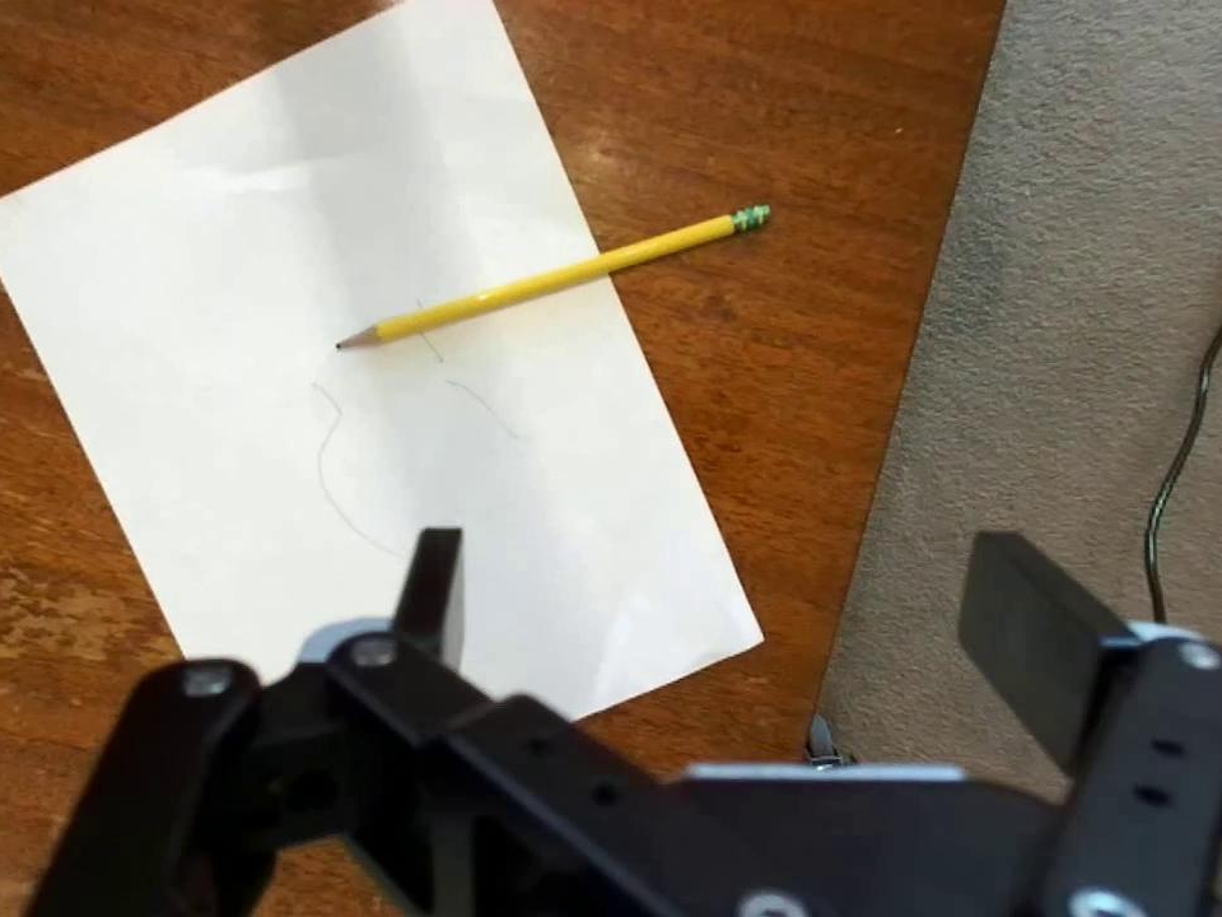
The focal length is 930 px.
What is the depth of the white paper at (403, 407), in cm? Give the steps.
True span ≈ 21.7 cm
Endpoints: (128, 543), (621, 301)
Apparent span = √((621 - 128)² + (543 - 301)²) = 549 px
Depth = focal length · true span / apparent span = 930 · 21.7 / 549 = 36.8 cm
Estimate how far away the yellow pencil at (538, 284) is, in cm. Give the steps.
True span ≈ 17.4 cm
Endpoints: (338, 347), (770, 213)
Apparent span = √((770 - 338)² + (347 - 213)²) = 452 px
Depth = focal length · true span / apparent span = 930 · 17.4 / 452 = 35.8 cm
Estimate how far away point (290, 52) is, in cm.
35.6
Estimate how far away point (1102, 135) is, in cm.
113.3
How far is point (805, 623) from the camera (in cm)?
37.5
